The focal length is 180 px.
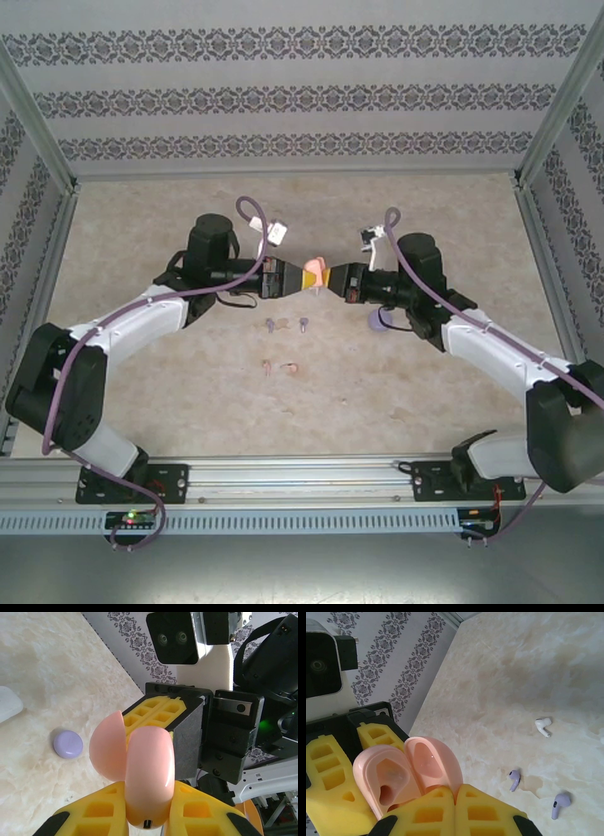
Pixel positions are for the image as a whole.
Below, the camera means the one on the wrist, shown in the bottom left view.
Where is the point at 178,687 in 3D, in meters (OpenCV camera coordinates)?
(0.028, -0.031, 0.153)

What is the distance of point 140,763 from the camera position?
7.0 centimetres

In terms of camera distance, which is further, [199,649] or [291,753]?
[291,753]

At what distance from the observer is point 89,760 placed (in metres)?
0.34

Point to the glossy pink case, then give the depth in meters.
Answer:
(150, 770), 0.069 meters

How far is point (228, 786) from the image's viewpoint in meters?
0.41

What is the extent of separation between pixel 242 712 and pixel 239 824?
0.312ft

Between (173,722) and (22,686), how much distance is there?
11.76 inches

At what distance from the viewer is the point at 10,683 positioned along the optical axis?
289 mm

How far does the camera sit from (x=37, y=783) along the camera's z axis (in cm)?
25.5

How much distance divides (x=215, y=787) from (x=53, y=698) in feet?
1.29

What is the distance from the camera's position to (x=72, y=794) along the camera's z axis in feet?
0.94

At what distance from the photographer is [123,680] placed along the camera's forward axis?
1.886 feet

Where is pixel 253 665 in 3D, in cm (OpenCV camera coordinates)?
(10.6, -5.8, 17.8)

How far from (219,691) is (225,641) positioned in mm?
38

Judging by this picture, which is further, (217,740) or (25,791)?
(25,791)

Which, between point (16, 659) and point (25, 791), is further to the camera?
point (16, 659)

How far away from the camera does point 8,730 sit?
0.26 metres
